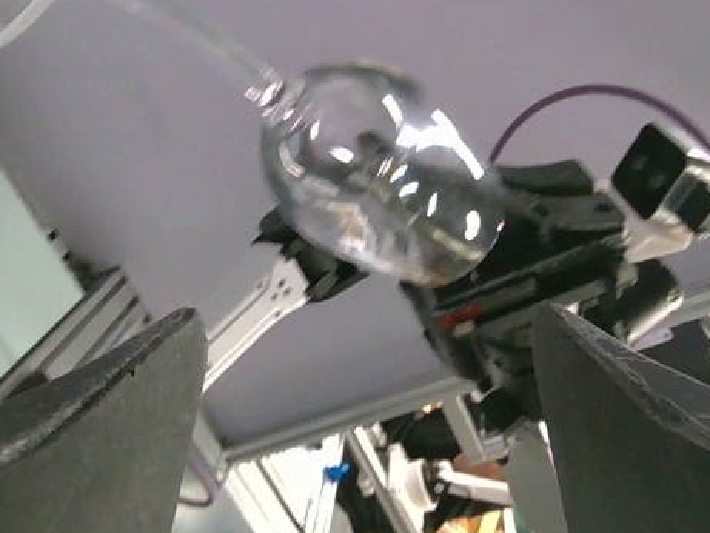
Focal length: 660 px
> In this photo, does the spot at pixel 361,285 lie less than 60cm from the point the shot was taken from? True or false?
False.
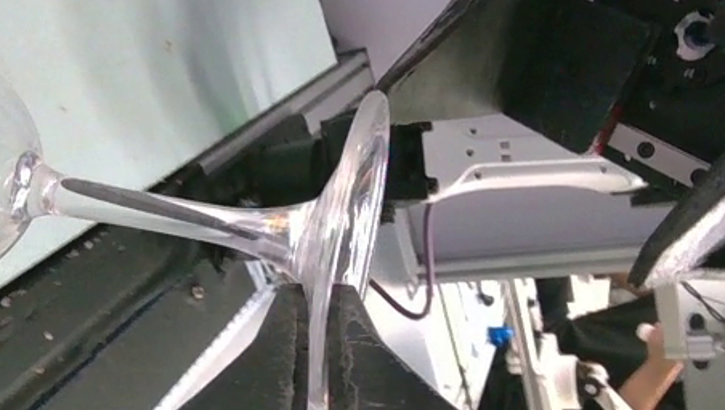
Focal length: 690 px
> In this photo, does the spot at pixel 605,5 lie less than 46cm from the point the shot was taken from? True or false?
True.
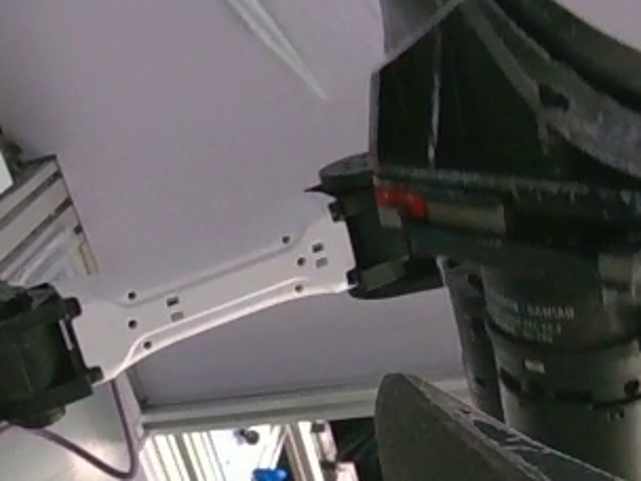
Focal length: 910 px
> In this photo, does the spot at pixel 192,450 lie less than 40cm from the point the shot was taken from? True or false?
False.
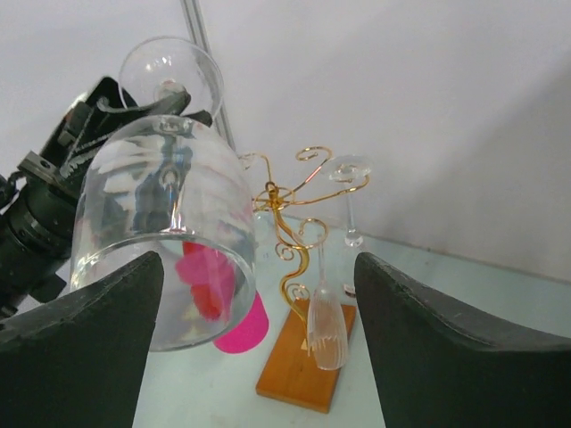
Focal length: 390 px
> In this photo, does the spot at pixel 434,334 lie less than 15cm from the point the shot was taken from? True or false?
True.
